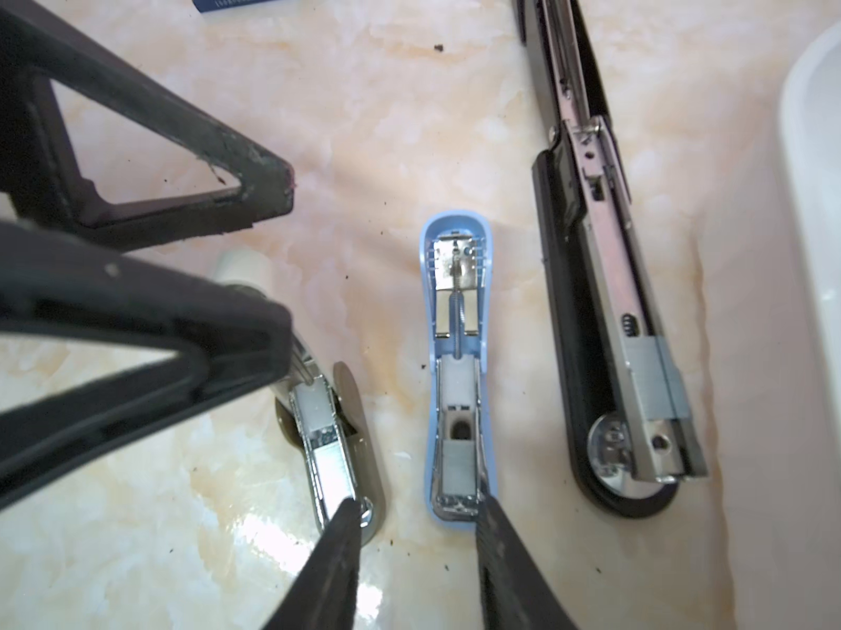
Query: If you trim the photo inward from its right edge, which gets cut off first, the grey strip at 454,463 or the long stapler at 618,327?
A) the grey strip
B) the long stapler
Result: B
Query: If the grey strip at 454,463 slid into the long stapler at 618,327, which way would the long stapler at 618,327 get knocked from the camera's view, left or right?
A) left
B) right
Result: B
